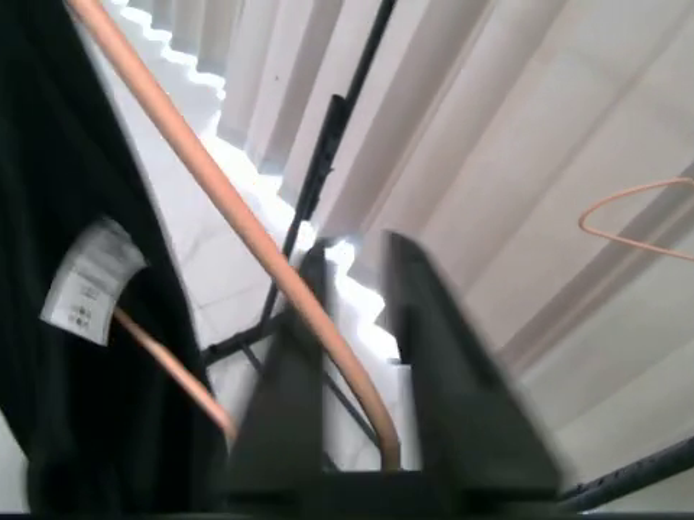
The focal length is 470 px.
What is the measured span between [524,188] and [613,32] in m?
0.33

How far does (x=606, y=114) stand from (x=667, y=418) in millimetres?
619

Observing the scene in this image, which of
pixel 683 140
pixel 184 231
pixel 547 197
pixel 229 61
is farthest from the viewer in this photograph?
pixel 229 61

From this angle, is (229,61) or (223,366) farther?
(229,61)

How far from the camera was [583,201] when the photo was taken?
0.96 metres

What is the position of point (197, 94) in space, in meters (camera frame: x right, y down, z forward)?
(-0.592, -0.654, 1.807)

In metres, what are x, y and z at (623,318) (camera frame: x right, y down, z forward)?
(0.559, 0.119, 0.971)

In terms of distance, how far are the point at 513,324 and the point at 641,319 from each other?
0.28 m

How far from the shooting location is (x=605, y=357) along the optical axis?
1021 mm

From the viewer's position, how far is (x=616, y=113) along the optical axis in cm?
86.8

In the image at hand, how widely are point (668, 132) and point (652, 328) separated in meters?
0.38

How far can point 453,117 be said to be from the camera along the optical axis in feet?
3.68

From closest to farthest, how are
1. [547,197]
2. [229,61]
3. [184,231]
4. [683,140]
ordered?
[683,140] < [547,197] < [184,231] < [229,61]

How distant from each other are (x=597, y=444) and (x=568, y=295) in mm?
368

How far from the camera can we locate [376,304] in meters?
1.40

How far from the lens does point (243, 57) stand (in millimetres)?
1642

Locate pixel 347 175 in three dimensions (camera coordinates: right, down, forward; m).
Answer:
(0.000, -0.255, 1.416)

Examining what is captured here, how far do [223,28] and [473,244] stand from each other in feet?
4.18

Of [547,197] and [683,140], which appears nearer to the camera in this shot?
[683,140]

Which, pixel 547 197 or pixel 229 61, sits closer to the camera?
pixel 547 197

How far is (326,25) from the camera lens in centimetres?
130.7

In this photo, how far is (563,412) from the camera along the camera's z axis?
113.9 cm

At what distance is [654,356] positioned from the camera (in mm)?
952
